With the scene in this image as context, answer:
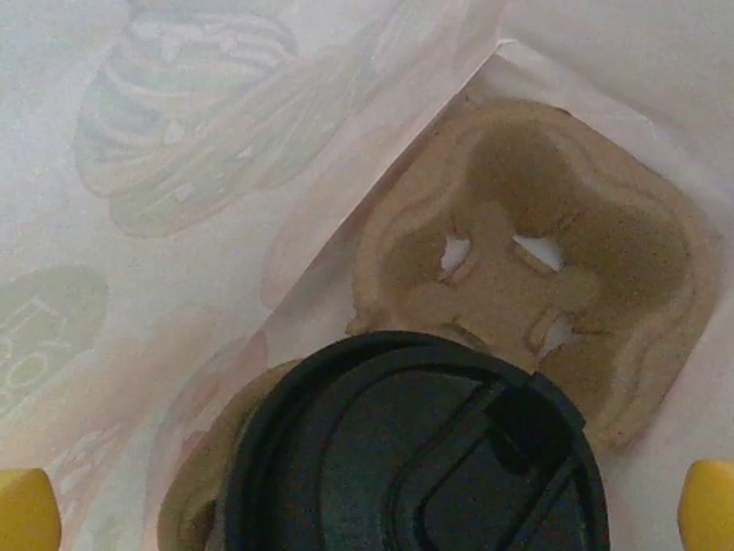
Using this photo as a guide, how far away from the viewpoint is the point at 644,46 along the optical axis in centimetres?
25.3

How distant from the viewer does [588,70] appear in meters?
0.252

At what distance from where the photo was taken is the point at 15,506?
8.5 cm

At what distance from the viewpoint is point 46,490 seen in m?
0.091

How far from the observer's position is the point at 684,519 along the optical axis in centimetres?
9.6

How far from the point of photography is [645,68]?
0.823 ft
